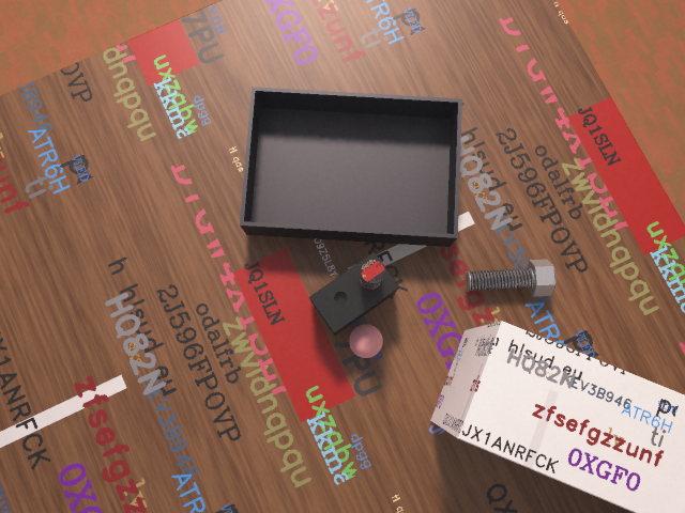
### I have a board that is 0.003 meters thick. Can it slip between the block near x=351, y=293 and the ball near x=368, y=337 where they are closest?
yes

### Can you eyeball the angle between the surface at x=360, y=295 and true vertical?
around 90°

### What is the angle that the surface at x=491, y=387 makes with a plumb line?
around 90°

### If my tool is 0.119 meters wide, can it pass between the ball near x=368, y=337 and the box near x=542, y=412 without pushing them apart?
no

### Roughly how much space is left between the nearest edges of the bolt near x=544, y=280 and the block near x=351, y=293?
around 0.070 meters

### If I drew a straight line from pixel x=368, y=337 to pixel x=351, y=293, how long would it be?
around 0.049 meters

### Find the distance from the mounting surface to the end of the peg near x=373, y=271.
around 0.048 meters

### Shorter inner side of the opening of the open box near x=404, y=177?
around 0.130 meters

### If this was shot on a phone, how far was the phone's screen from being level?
around 9°

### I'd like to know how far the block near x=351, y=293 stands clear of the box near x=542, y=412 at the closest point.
around 0.077 meters

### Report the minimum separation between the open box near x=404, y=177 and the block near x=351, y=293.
around 0.019 meters

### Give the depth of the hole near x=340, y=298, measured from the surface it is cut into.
around 0.006 meters

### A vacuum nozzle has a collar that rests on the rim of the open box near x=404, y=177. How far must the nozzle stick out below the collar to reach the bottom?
around 0.043 meters

